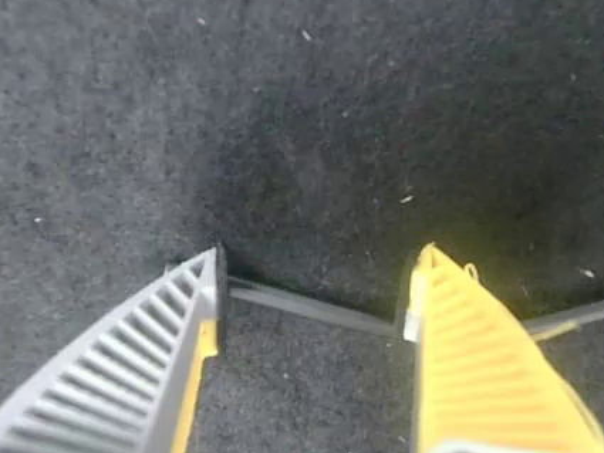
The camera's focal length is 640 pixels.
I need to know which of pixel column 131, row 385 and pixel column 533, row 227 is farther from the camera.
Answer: pixel column 533, row 227
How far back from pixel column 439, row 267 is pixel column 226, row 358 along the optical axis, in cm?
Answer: 3.0
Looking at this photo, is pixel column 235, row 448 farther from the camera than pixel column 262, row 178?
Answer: yes
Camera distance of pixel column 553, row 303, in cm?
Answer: 13.9
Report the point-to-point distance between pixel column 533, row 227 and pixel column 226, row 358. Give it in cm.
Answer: 7.1
